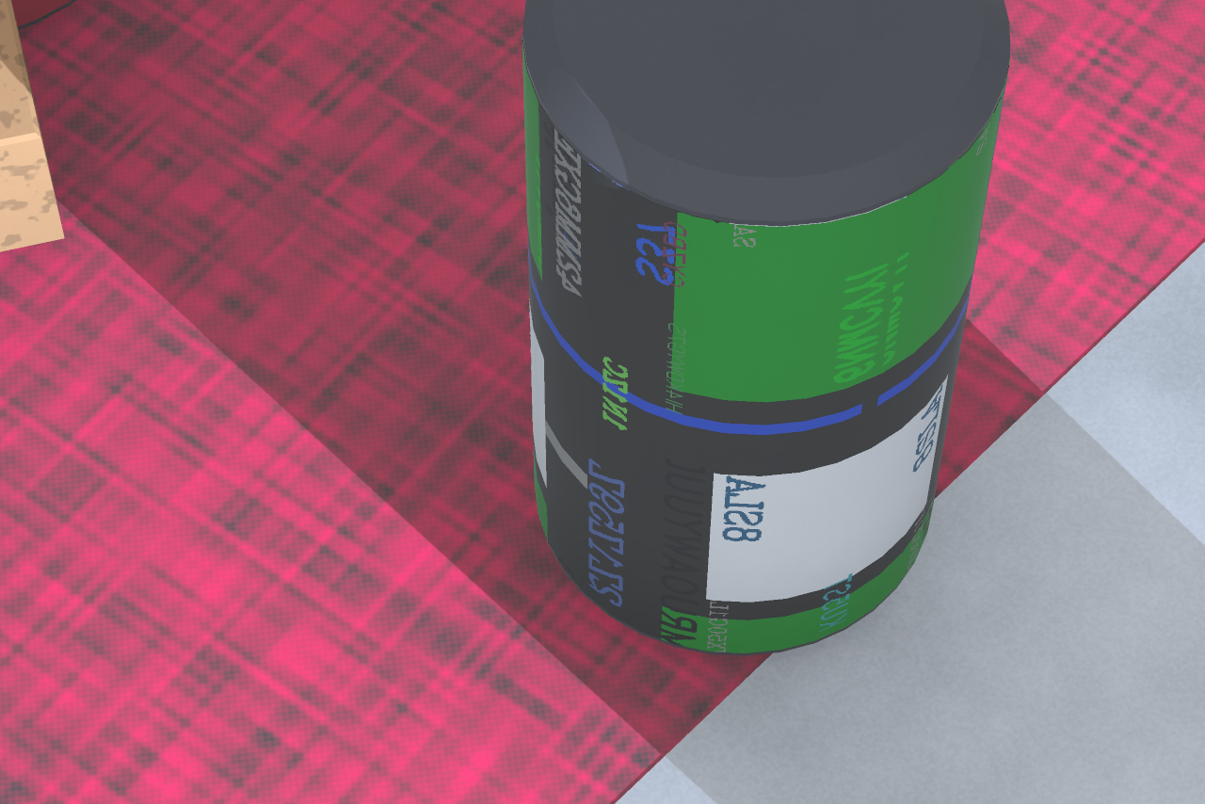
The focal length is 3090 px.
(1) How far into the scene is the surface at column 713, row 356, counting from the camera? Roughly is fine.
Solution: 426 millimeters
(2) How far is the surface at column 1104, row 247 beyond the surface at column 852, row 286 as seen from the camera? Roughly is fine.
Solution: 131 millimeters
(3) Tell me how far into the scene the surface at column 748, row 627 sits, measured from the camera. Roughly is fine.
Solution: 486 millimeters
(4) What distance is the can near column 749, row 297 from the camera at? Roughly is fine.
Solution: 414 millimeters
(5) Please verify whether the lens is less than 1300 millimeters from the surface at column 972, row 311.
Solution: yes
